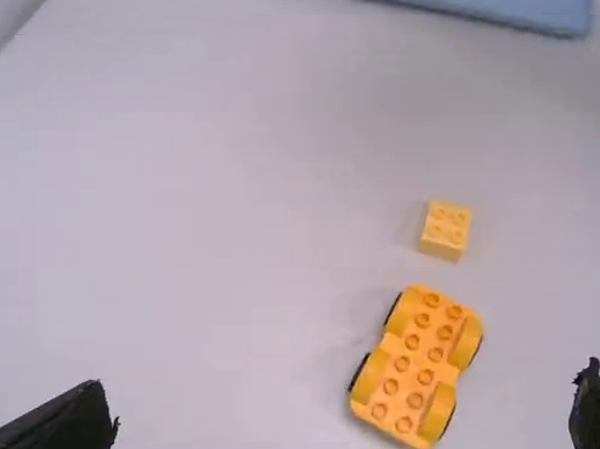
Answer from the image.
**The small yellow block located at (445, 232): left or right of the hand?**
Right.

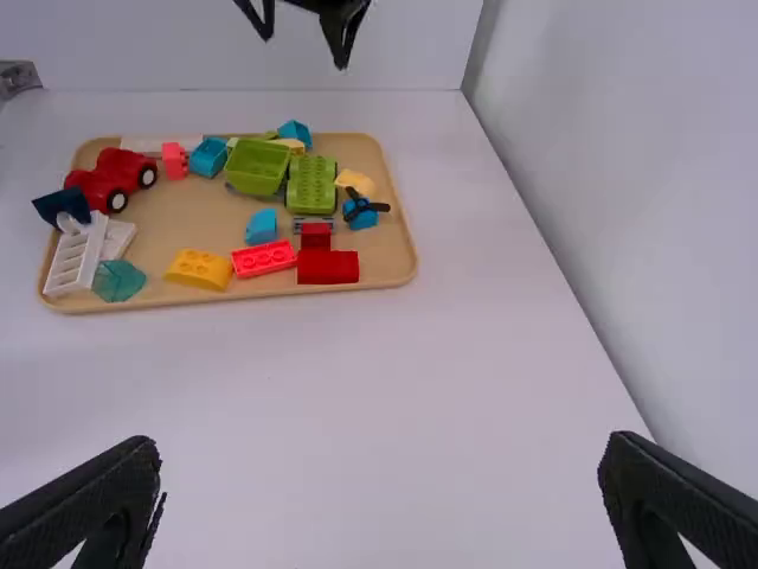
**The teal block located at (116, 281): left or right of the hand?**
Left.

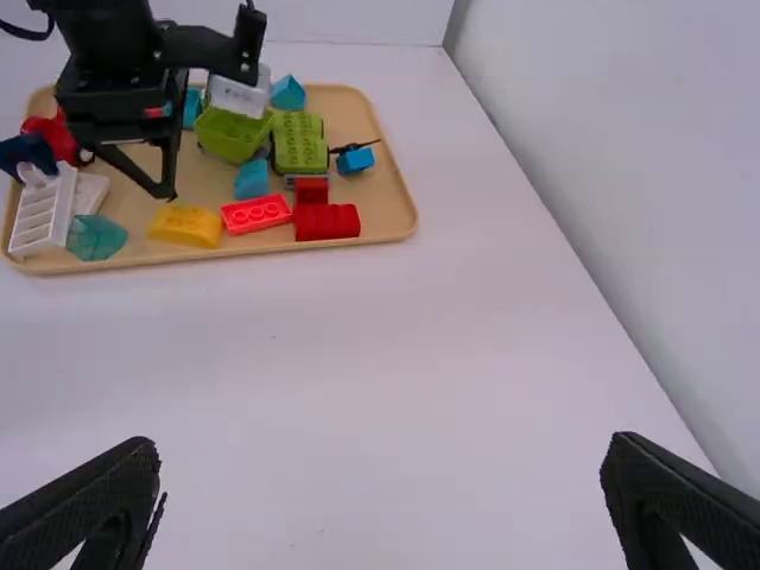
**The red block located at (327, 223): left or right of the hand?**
Left.

